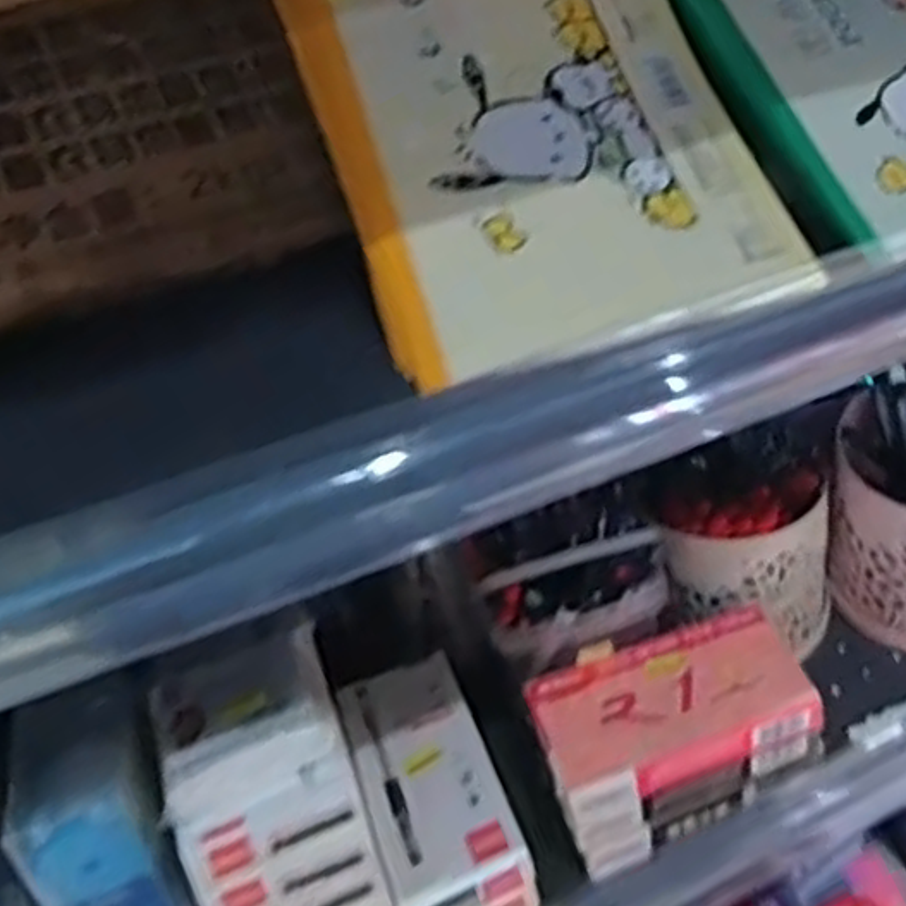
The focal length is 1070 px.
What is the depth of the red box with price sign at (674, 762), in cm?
62.8
